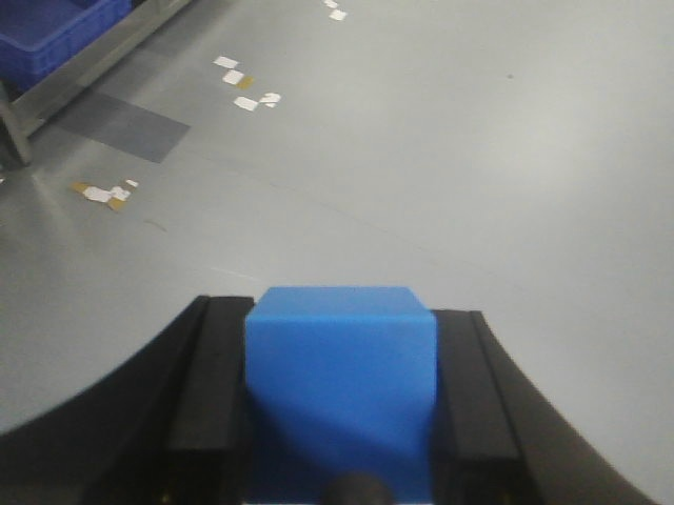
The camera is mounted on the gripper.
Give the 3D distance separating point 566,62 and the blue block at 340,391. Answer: 190.3cm
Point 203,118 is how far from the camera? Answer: 149.1cm
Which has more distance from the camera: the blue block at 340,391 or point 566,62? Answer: Point 566,62
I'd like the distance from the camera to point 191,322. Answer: 10.4cm
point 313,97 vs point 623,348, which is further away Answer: Point 313,97
